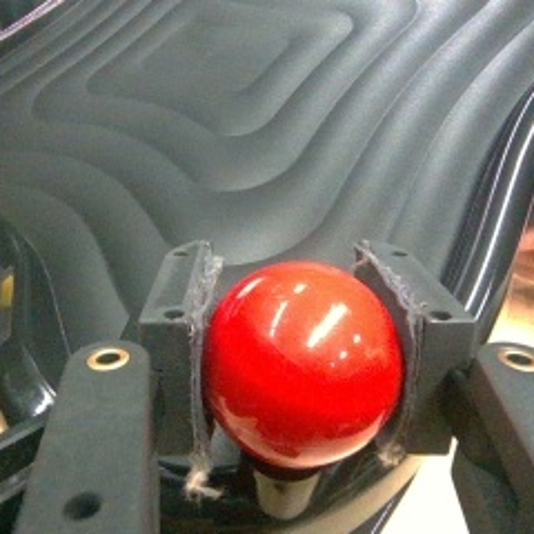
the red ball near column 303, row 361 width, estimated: 0.032 meters
